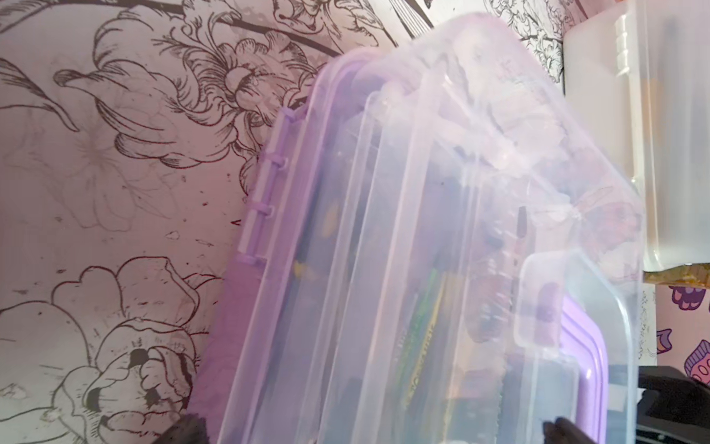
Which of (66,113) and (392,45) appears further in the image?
(392,45)

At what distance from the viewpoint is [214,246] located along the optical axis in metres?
0.17

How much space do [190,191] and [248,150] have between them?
34mm

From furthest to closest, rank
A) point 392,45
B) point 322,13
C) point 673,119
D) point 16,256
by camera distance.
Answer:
point 673,119 > point 392,45 > point 322,13 > point 16,256

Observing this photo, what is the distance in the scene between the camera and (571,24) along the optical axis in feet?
1.39

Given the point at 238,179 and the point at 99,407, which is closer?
the point at 99,407

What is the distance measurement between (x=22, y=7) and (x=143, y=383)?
0.14 meters

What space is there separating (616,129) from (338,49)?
30.9 centimetres

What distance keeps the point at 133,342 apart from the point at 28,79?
3.90 inches

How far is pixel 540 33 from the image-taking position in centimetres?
37.2

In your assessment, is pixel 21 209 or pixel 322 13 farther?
pixel 322 13

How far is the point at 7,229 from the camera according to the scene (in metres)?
0.13

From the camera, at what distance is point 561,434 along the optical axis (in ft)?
0.28

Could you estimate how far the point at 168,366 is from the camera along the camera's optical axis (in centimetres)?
15.5

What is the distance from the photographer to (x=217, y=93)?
0.575ft

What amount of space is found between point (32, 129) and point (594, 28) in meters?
0.47

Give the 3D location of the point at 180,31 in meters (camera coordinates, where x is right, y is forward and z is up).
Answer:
(-0.078, 0.169, 0.080)

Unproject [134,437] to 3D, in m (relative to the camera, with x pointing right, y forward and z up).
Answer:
(-0.088, 0.145, -0.082)

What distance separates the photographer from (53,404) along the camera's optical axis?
0.13m

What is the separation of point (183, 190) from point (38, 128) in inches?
2.01

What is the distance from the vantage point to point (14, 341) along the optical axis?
0.423 feet

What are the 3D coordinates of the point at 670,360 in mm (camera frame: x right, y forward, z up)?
(543, 565, -223)

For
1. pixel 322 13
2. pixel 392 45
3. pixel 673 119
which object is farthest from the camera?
pixel 673 119
